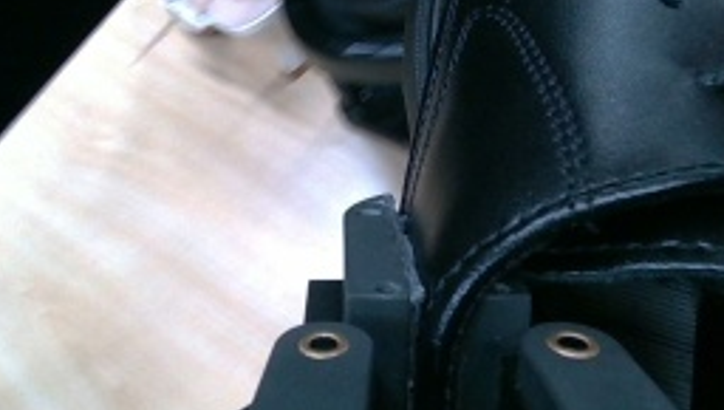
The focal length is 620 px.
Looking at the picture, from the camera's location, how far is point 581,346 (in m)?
0.074

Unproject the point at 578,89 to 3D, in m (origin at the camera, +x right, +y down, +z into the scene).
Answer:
(0.030, -0.016, 0.086)

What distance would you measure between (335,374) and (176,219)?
36.4 centimetres

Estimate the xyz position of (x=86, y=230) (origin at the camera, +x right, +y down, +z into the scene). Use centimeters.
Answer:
(-19.5, 1.8, 43.4)

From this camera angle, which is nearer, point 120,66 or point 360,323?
point 360,323

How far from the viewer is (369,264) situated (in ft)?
0.292

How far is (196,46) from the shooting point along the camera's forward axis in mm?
487

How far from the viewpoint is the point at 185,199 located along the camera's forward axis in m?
0.416

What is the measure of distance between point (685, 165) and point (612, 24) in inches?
1.06

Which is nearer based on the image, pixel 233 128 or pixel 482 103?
pixel 482 103

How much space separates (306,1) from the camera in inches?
11.45

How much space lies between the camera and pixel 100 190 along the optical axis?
44.7 centimetres

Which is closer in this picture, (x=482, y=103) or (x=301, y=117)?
(x=482, y=103)

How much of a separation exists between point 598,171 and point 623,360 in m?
0.023

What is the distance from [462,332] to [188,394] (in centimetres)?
30.5

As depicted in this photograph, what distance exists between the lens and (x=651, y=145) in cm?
7.8

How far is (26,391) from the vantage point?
0.387 meters

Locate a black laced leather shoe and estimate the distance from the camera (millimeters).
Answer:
(668, 117), 80 millimeters
